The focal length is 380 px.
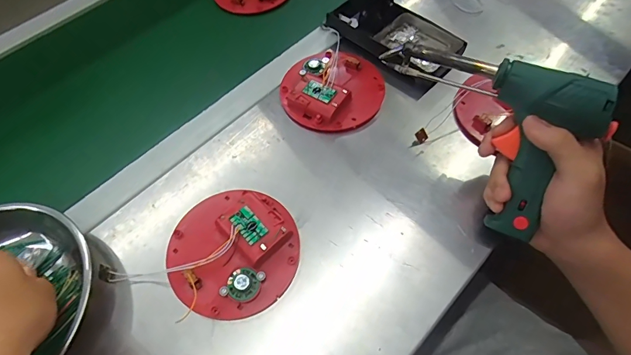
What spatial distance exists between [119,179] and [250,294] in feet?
0.679

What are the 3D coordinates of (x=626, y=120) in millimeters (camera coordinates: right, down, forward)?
(790, -144, 978)

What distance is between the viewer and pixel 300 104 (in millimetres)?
430

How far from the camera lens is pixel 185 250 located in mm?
356

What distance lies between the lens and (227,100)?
1.526 feet

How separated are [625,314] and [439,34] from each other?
350 mm

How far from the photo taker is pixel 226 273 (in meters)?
0.343

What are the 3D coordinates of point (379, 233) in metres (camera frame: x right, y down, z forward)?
(0.061, 0.053, 0.364)

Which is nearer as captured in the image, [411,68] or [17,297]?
[17,297]

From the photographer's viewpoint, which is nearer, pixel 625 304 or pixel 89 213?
pixel 625 304

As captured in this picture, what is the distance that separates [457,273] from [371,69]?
25.8 centimetres

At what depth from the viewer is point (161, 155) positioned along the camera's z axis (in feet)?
1.407

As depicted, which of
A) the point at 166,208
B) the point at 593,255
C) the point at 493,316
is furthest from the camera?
the point at 493,316

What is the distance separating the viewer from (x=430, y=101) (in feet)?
1.545

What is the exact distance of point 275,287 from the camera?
338 millimetres

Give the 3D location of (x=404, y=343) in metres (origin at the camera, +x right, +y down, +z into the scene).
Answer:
(0.073, 0.136, 0.316)

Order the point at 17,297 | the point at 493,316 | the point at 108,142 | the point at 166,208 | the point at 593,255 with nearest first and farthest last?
the point at 17,297
the point at 593,255
the point at 166,208
the point at 493,316
the point at 108,142

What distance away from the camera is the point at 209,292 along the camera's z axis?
336 mm

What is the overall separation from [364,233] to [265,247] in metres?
0.096

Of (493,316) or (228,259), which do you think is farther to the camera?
(493,316)

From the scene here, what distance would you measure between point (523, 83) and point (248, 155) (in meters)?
0.269

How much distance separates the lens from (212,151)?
421mm

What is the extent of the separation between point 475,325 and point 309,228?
0.874 feet
